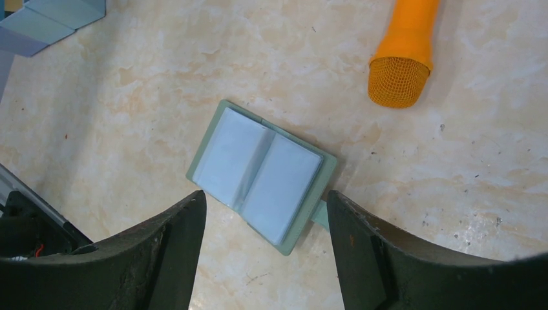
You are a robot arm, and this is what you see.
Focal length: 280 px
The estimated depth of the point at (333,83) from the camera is 11 in.
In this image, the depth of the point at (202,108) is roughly 13 in.
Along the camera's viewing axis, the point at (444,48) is 9 in out.
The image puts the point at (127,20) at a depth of 16 in.
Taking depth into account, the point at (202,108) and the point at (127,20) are 8 in apart.
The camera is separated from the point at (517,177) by 8 in.
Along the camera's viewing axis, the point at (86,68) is 17 in out.
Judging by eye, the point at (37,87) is 19 in from the camera.
